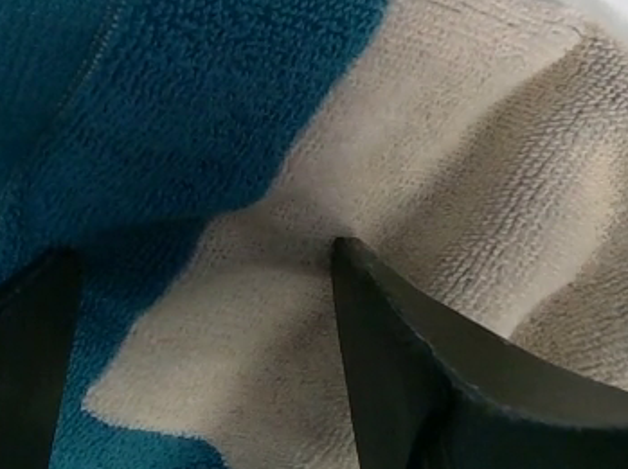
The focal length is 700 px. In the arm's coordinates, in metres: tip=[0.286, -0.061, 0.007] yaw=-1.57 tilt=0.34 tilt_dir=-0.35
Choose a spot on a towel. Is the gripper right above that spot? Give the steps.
Towel: at (222, 76)
Where the gripper would land: (208, 250)
Offset right in the image ≈ 0.003 m
Offset up in the image ≈ 0.043 m
Image right, in the arm's axes = (cos(yaw), sin(yaw)) = (cos(-1.57), sin(-1.57)) = (0.001, -1.000)
Image up, in the arm's axes = (-sin(yaw), cos(yaw)) = (1.000, 0.001)
Move = offset right × image right + offset up × image up = 0.003 × (0.001, -1.000) + 0.043 × (1.000, 0.001) = (0.043, -0.003) m
Target = tip + move = (0.286, -0.061) + (0.043, -0.003) = (0.329, -0.064) m
Length of the move = √(0.043² + (-0.003)²) = 0.043 m
Lined up (within 0.02 m)? 0.043 ≥ 0.02, so no
